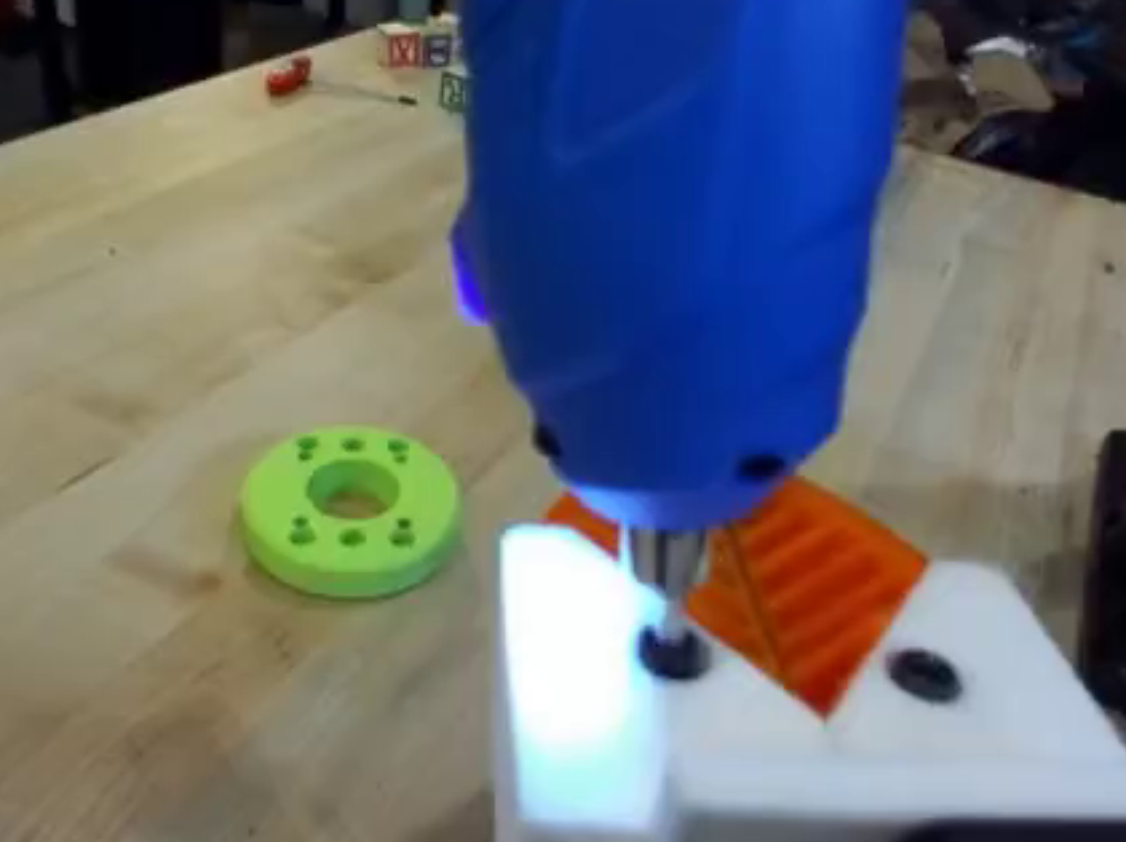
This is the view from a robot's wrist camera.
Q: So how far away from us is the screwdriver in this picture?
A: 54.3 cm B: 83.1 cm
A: B
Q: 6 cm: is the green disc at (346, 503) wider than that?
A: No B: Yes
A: B
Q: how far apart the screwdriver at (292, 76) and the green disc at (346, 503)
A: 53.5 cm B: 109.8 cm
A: A
